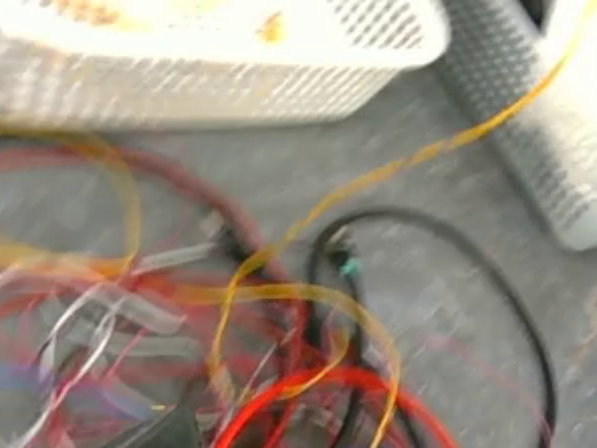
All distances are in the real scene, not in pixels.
The point at (x=323, y=97) and the point at (x=555, y=164) are 210 mm apart.
Relative to the camera, the point at (x=525, y=196) sits at a depth of 667 mm.
The point at (x=87, y=174) is at a depth of 458 mm.
